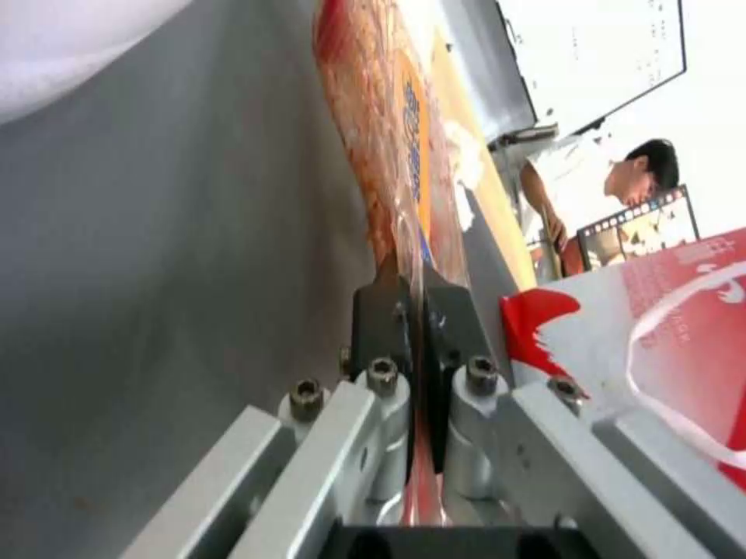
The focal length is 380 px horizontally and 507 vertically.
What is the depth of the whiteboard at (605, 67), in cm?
263.0
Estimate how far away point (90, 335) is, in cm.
8.8
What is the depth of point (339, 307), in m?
0.178
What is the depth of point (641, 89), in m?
2.771
